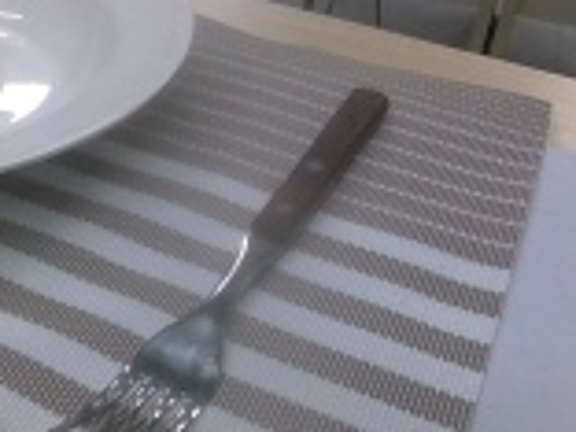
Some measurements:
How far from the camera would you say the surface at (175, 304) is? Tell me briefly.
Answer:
Measured from the camera, the surface at (175, 304) is 23.6 cm away.
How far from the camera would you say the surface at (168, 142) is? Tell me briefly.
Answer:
Measured from the camera, the surface at (168, 142) is 29.8 cm away.
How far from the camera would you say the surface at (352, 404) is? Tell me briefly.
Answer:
Measured from the camera, the surface at (352, 404) is 21.6 cm away.
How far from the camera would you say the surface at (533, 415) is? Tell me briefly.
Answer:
Measured from the camera, the surface at (533, 415) is 22.1 cm away.
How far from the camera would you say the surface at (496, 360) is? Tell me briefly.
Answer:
Measured from the camera, the surface at (496, 360) is 23.4 cm away.
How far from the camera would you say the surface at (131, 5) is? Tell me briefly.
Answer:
Measured from the camera, the surface at (131, 5) is 31.8 cm away.
